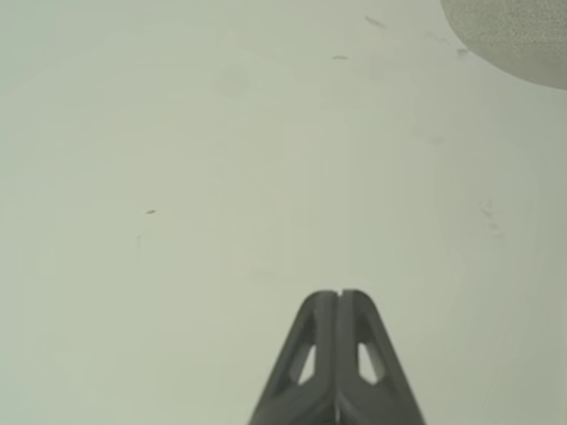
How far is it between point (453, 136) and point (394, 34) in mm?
124

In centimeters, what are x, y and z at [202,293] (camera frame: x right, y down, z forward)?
(-9.5, 9.5, 69.0)

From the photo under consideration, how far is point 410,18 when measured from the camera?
60.1 centimetres

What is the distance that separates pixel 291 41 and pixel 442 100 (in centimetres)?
16.8

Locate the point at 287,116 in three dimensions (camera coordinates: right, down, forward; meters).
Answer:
(0.005, -0.099, 0.631)

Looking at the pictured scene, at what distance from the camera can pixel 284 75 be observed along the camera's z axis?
2.033ft

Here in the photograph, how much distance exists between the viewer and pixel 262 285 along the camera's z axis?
27.08 inches

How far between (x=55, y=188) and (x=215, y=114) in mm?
188

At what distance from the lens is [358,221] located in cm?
66.4

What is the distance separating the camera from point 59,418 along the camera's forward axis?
2.424 feet

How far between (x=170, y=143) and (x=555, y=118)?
1.377 ft

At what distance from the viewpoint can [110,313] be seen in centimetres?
69.8

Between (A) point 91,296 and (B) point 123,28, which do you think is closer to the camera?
(B) point 123,28

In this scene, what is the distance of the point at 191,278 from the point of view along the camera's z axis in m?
0.685

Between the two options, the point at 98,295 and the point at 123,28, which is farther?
the point at 98,295

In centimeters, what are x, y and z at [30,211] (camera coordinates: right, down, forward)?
(-26.9, 0.2, 66.0)

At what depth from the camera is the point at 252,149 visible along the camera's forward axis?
2.105ft

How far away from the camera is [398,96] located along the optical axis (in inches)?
24.55

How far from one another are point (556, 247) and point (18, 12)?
626mm

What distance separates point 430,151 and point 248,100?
0.202 metres
